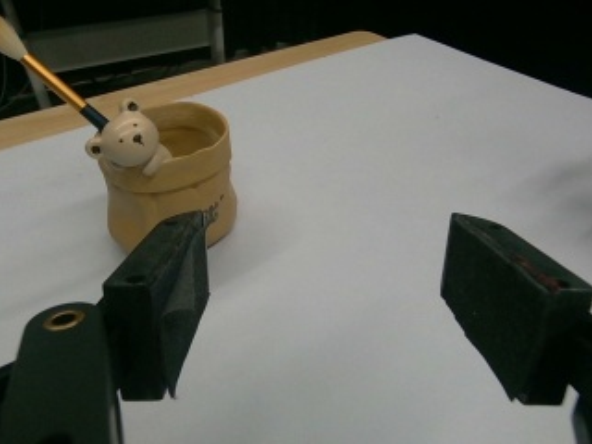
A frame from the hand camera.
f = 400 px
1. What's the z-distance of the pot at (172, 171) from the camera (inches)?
It's 9 in away.
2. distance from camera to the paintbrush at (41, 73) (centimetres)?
21 cm or so.
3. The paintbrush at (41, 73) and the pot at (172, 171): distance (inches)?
About 3 in apart.
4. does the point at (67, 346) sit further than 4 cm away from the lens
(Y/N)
Y
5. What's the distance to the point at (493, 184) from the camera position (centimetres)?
It's roughly 35 cm from the lens.
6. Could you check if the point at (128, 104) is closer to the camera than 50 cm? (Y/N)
Y
